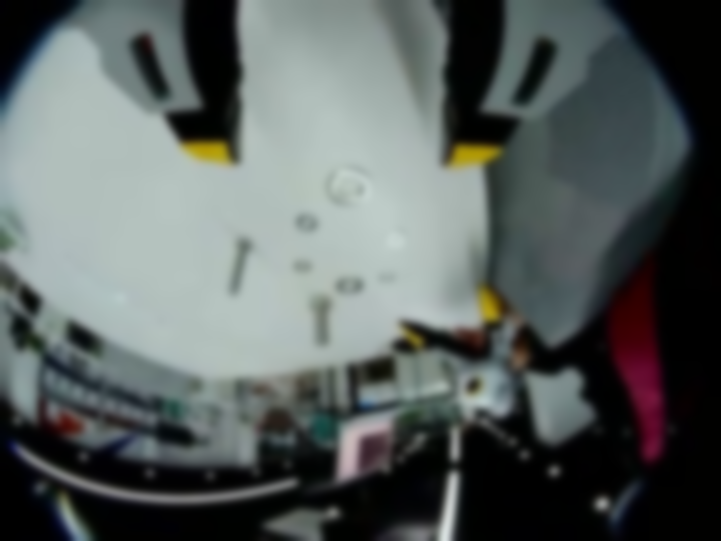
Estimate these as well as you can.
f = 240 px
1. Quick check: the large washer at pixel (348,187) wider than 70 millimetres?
no
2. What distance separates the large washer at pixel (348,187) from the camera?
192 millimetres
